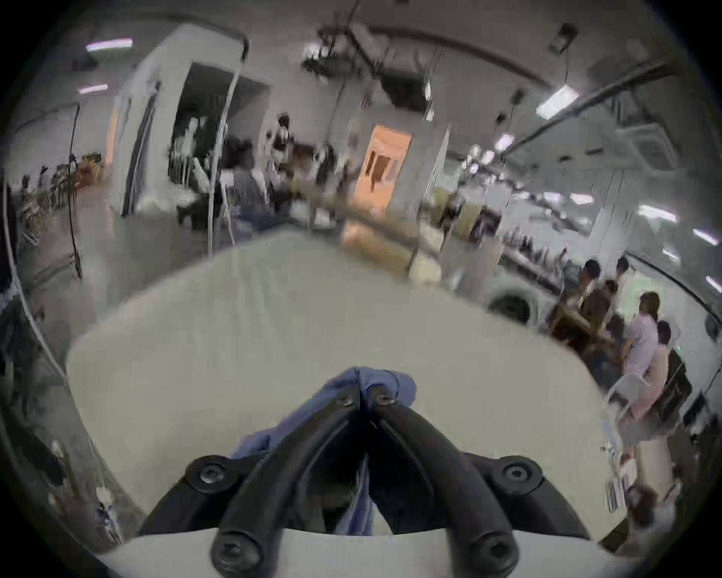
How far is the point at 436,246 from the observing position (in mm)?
1209

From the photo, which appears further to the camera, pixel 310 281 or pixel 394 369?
pixel 310 281

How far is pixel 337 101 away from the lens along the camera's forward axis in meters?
4.281

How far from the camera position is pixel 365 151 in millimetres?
5224

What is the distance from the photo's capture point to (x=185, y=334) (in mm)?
357

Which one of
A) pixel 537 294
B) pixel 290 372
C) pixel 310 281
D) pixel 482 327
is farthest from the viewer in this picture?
pixel 537 294

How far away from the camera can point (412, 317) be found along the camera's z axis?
0.745m

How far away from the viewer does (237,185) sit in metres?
1.442

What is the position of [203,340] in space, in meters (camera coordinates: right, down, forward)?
(-0.333, 0.109, 0.368)

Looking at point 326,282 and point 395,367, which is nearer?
point 395,367

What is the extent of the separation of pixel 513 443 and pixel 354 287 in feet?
2.364

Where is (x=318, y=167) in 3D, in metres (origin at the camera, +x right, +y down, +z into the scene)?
(-0.545, -1.555, 2.454)

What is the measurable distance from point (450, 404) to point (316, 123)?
5855 millimetres

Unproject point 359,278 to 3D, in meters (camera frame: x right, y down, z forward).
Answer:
(-0.005, -0.041, 0.873)

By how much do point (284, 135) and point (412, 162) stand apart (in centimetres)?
375.0

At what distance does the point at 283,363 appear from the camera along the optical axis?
0.407 m

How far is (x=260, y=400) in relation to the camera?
1.058ft

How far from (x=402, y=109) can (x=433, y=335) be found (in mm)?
5975

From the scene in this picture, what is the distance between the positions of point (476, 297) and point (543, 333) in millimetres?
614

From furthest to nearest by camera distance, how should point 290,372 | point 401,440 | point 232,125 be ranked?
point 232,125 > point 290,372 > point 401,440

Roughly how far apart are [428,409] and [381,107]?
6.735 m

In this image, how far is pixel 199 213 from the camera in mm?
1773
